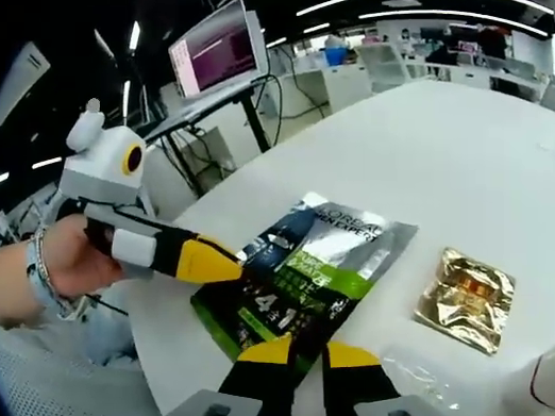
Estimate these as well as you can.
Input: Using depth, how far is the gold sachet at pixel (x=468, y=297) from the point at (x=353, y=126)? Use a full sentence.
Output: The direct distance between the gold sachet at pixel (x=468, y=297) and the point at (x=353, y=126) works out to 13.7 in.
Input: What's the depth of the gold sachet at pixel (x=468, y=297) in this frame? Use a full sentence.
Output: The distance from the camera to the gold sachet at pixel (x=468, y=297) is 3.7 in.
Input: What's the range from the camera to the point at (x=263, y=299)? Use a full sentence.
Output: The z-distance from the camera to the point at (x=263, y=299) is 5.9 in.
